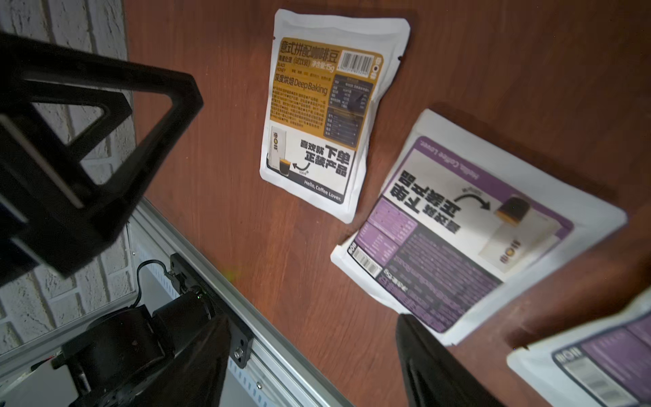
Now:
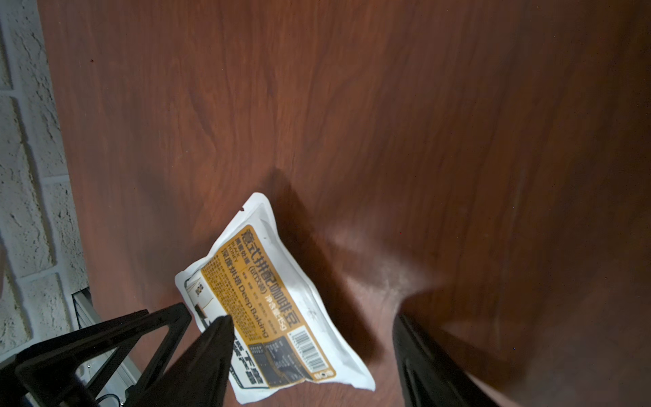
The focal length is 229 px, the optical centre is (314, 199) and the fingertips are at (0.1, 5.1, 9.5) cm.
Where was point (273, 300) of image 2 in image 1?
[317, 60]
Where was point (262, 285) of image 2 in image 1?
[307, 60]
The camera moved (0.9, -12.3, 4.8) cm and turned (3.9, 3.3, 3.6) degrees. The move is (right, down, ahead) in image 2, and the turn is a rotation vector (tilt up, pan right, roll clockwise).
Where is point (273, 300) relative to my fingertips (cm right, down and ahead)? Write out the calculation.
Match in image 1: (317, 60)
Lens distortion: small, but non-square pixels can throw off triangulation
Depth ~ 11.3 cm
Right of the camera ~ -2.0 cm
Down from the camera ~ 4.6 cm
From the fingertips = (right, down, depth) - fingertips = (-2.0, 4.6, 11.3) - (0.1, 5.1, 9.5) = (-2.1, -0.5, 1.8) cm
Between the fingers? no
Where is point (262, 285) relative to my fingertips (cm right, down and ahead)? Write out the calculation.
Match in image 1: (307, 60)
Lens distortion: small, but non-square pixels can throw off triangulation
Depth ~ 11.4 cm
Right of the camera ~ -2.6 cm
Down from the camera ~ 4.0 cm
From the fingertips = (right, down, depth) - fingertips = (-2.6, 4.0, 11.4) - (0.1, 5.1, 9.5) = (-2.7, -1.1, 1.9) cm
Between the fingers? no
